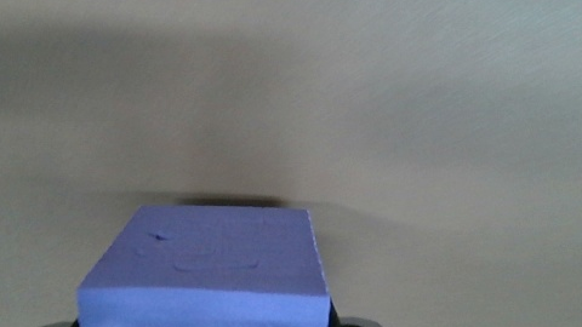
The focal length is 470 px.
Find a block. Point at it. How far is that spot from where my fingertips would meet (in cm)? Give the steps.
Where the fingertips would meet: at (214, 291), depth: about 16.4 cm
Block: at (206, 303), depth: about 10.4 cm
Forward = object depth - fingertip depth = 10.4 - 16.4 = -6.0 cm
Right of the fingertips: about 0.2 cm
Down from the fingertips: about -1.9 cm
Total distance = sqrt(forward^2 + right^2 + down^2) = sqrt((-6.0)^2 + 0.2^2 + (-1.9)^2) = 6.3 cm
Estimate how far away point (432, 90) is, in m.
0.168
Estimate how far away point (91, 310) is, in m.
0.106
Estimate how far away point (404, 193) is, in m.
0.176
